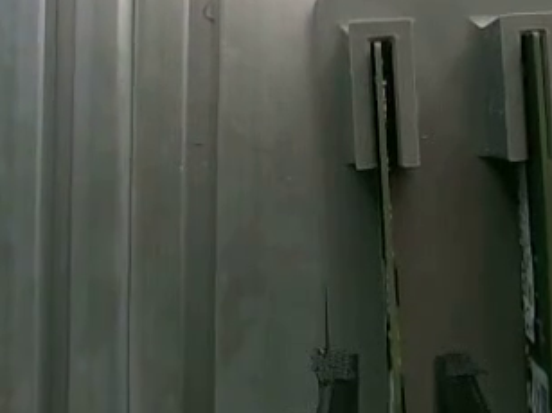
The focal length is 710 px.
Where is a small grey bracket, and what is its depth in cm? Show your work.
Location: (504, 128)
Edges: (520, 15), (526, 157)
Span in pixels = √((526 - 520)² + (157 - 15)²) = 142 px
Physical span ≈ 3.4 cm
Depth = focal length × physical span / span in pixels = 710 × 3.4 / 142 = 17.0 cm
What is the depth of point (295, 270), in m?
0.193
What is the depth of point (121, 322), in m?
0.193
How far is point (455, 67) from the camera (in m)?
0.191
